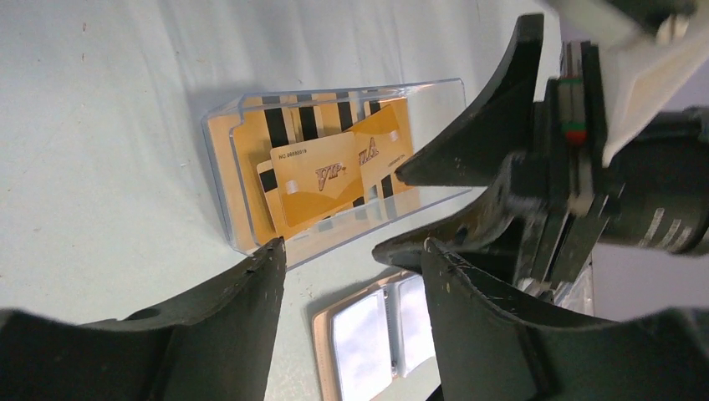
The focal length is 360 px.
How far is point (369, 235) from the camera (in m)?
0.319
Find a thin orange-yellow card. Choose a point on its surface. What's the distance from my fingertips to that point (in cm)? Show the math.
Where the fingertips would meet: pixel (353, 247), depth: about 14.9 cm
Thin orange-yellow card: pixel (316, 164), depth: about 26.0 cm
Forward = object depth - fingertip depth = 26.0 - 14.9 = 11.1 cm
Right of the fingertips: about -2.8 cm
Down from the fingertips: about -4.5 cm
Total distance = sqrt(forward^2 + right^2 + down^2) = sqrt(11.1^2 + (-2.8)^2 + (-4.5)^2) = 12.3 cm
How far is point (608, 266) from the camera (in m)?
0.704
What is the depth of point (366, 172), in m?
0.307
